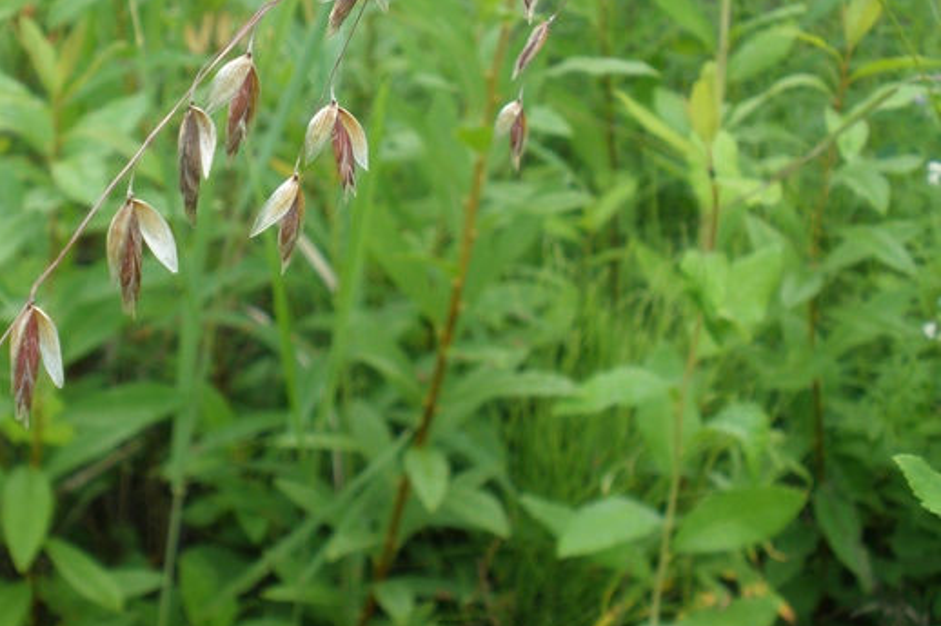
* **straight-line distance the oval green leaf located at (738, 519) to the slender green stem located at (673, 474):** 1.8 cm
* **straight-line distance the point at (867, 481) to the point at (464, 57):** 15.8 cm
* **straight-line distance the point at (133, 352) to the point at (540, 430):** 12.3 cm
* **the point at (133, 352) depth estimate:** 53.5 cm
* **the point at (464, 57) camera distance:** 45.4 cm
* **range to the oval green leaf located at (738, 519):** 42.3 cm
